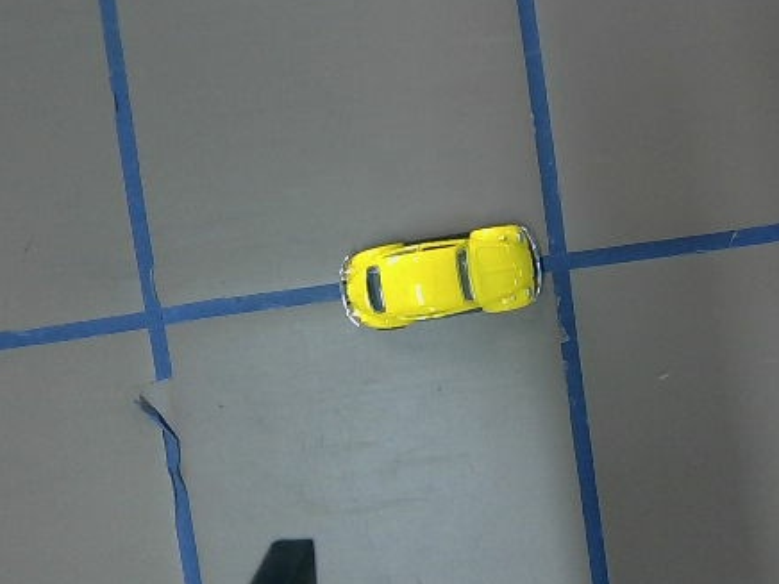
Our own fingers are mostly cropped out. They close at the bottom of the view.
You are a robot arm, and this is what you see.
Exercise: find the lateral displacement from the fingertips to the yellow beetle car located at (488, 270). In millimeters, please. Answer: Left: 14 millimeters
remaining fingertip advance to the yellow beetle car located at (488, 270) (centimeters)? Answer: 29.3 centimeters
